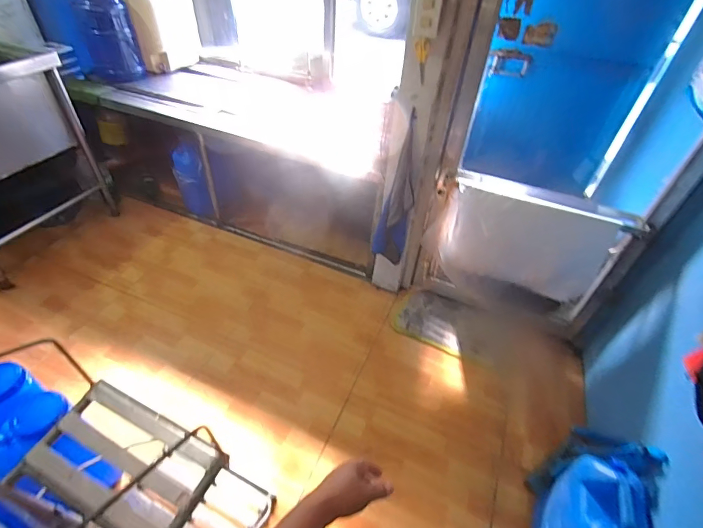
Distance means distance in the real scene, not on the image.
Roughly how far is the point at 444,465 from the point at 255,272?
4.350 feet

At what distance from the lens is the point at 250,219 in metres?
2.43

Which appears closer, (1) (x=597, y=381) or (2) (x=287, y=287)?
(1) (x=597, y=381)

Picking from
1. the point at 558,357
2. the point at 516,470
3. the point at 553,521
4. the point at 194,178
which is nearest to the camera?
the point at 553,521

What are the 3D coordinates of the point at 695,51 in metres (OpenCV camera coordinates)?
(1.660, -1.023, 1.835)

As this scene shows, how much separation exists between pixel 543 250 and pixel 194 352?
1.57m

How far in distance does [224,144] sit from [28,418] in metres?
1.61

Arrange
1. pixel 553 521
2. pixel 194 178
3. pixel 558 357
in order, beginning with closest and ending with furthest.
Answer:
pixel 553 521 < pixel 558 357 < pixel 194 178

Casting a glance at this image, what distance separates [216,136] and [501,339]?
1.88m

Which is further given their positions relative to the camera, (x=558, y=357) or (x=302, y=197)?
(x=302, y=197)

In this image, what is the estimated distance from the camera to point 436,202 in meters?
1.69

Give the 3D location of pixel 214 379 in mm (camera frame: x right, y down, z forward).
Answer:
(-566, 478, 1577)

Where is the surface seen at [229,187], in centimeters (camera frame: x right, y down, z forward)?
(-75.6, -47.5, 235.3)

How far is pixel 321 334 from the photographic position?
5.915 ft

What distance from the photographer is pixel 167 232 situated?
2367 millimetres

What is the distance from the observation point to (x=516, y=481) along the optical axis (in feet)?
4.73

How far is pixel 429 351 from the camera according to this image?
1.81 m

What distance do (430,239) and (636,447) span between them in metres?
1.05

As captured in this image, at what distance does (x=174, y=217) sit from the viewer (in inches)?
96.53

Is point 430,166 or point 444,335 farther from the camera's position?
point 444,335

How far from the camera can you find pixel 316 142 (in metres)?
2.23

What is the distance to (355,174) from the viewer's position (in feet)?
6.87

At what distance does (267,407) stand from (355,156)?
1.39m
